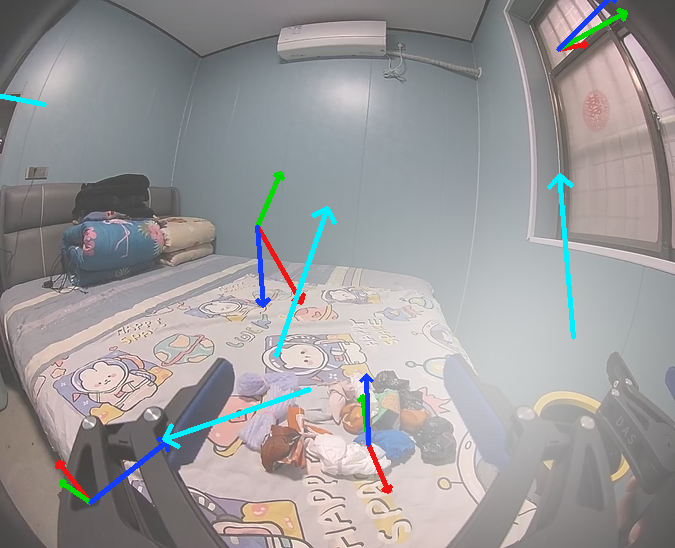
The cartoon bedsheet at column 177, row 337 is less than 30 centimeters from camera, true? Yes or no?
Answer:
no
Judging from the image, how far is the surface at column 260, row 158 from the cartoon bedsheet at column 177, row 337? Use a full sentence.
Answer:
The distance separating the surface at column 260, row 158 and the cartoon bedsheet at column 177, row 337 is roughly 170.8 centimeters.
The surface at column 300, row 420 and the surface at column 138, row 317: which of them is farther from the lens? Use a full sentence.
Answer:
Of the two, the surface at column 300, row 420 and the surface at column 138, row 317, the farther is the surface at column 138, row 317.
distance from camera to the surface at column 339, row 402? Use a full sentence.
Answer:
The camera sees the surface at column 339, row 402 at a depth of 44.4 centimeters.
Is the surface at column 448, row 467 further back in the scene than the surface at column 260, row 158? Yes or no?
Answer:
no
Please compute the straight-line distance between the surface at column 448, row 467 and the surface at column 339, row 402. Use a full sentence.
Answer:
Measured in 3D, the distance from the surface at column 448, row 467 to the surface at column 339, row 402 is 23.0 centimeters.
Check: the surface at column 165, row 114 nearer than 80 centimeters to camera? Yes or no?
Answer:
no
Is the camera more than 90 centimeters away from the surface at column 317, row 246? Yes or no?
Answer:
yes
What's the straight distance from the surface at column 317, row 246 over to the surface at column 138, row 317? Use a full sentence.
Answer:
Going straight from the surface at column 317, row 246 to the surface at column 138, row 317 covers 140.0 centimeters.
